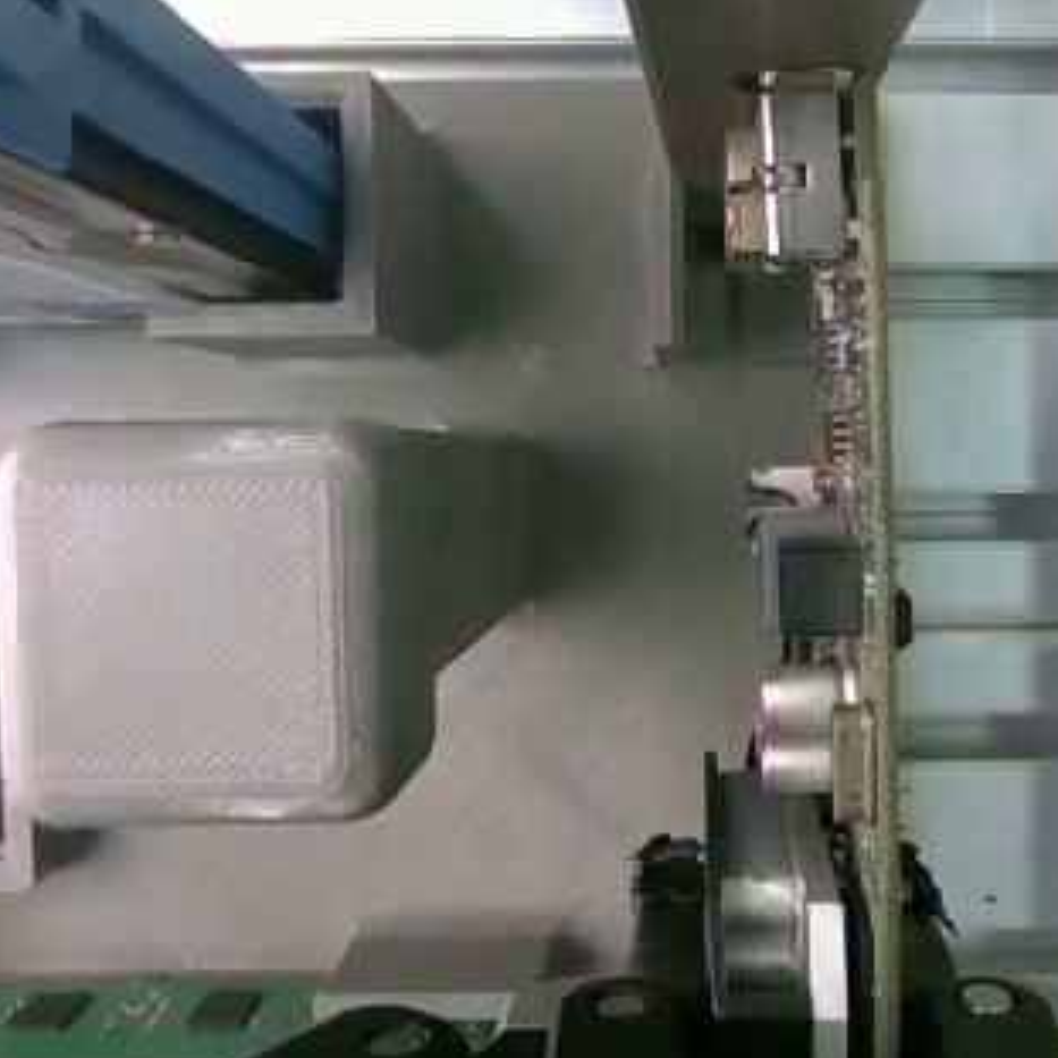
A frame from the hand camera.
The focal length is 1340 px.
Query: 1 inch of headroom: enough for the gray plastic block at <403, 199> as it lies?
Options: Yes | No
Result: No
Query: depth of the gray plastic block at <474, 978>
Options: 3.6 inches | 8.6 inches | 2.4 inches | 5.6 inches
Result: 8.6 inches
